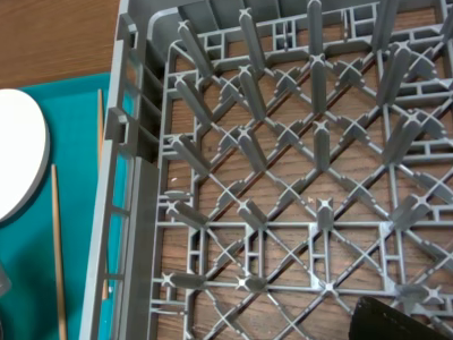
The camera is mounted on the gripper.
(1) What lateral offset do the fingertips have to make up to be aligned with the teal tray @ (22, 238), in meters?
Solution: 0.178 m to the left, approximately.
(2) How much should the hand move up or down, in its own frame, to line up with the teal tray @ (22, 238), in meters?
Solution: Move 0.167 m down.
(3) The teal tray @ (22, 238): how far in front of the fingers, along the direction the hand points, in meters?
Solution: 0.287 m.
